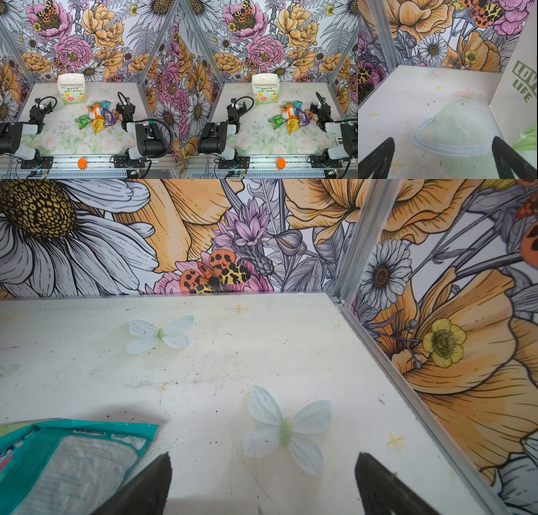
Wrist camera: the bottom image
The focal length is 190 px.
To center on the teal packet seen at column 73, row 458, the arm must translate left.
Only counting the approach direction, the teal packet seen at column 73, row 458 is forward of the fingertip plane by 2.8 cm.
